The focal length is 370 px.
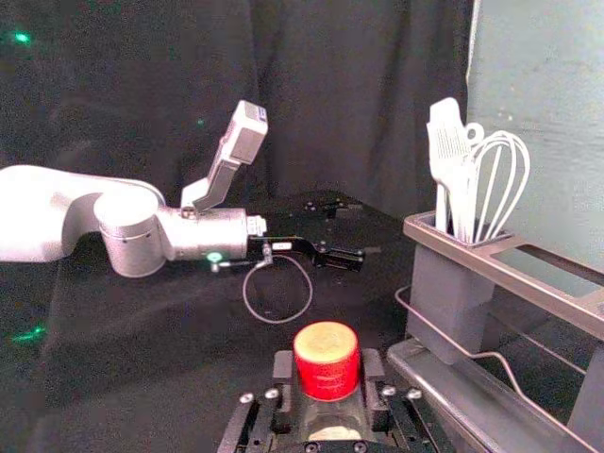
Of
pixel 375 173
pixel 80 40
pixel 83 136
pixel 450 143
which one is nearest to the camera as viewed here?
pixel 450 143

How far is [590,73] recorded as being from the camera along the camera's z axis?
0.658m

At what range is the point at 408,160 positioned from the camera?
3.104 ft

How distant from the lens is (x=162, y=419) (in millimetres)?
338

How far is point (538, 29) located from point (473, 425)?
2.478ft

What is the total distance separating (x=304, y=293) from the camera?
515 millimetres

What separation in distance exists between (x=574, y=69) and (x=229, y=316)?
74.7 centimetres

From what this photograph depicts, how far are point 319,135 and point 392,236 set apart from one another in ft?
1.060

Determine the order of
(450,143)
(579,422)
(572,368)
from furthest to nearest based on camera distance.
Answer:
(572,368), (450,143), (579,422)

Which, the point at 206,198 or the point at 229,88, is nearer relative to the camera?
the point at 206,198

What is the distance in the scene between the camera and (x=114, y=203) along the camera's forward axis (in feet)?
1.202

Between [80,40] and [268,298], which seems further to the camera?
[80,40]

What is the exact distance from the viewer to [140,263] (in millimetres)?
390

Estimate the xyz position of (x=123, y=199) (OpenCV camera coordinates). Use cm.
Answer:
(-17.9, -2.8, 37.1)

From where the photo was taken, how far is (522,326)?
43.7 cm

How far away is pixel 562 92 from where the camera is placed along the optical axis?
70.1 cm

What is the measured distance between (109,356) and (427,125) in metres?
0.405

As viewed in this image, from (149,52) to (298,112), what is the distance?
0.320 metres

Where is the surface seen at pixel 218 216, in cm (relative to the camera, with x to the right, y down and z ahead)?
(-8.9, -1.1, 40.1)

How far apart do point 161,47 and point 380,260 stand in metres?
0.551

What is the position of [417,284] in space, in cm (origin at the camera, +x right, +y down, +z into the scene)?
(10.8, 5.3, 34.3)

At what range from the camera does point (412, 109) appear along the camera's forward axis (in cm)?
88.6

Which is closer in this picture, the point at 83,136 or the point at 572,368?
the point at 572,368
